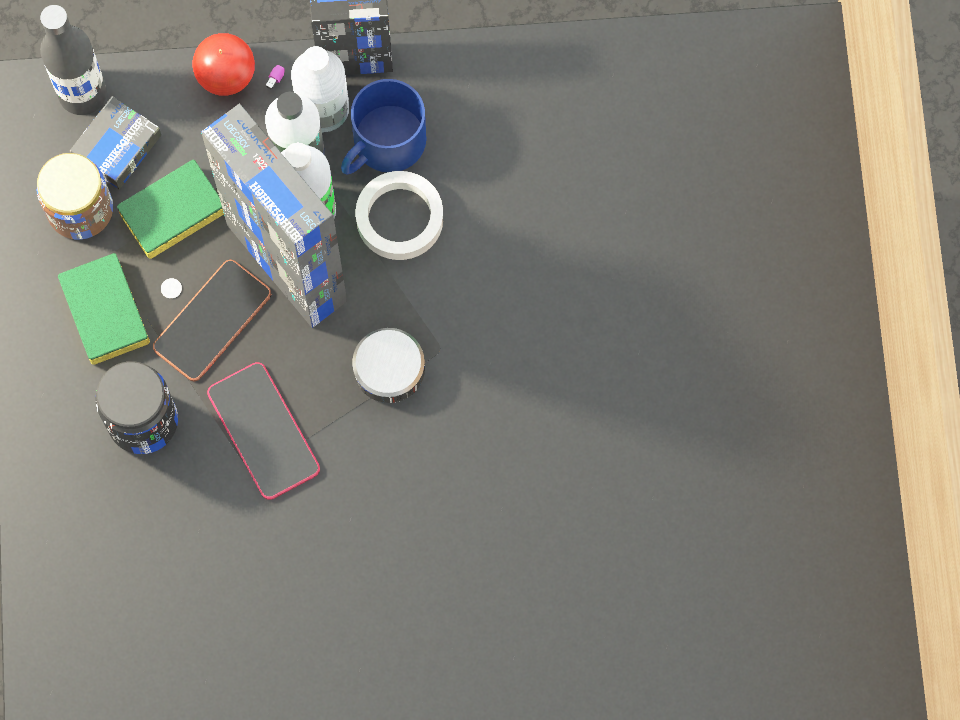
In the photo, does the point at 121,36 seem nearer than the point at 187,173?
No

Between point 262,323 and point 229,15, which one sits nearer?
point 262,323

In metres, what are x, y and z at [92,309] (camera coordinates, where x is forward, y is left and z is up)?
(3.212, 0.460, 0.060)

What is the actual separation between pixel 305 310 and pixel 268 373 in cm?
9.1

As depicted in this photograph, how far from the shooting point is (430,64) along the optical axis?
332.8cm

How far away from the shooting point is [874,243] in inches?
127.34

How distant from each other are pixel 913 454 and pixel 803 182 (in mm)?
399

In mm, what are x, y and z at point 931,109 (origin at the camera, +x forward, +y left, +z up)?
(4144, -692, 384)

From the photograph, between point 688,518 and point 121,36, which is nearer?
point 688,518

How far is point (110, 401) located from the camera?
308.3cm

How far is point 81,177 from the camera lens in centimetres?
318.5

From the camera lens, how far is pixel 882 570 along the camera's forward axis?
10.340ft

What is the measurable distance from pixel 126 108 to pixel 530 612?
785 millimetres

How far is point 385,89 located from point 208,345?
37.5 centimetres

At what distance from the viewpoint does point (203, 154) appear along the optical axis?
329.6 cm

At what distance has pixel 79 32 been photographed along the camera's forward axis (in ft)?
10.39

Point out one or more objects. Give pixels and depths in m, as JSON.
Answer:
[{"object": "sponge", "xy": [103, 309], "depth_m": 3.212}, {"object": "jar", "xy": [74, 196], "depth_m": 3.178}]

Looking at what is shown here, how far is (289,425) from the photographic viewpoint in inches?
125.65
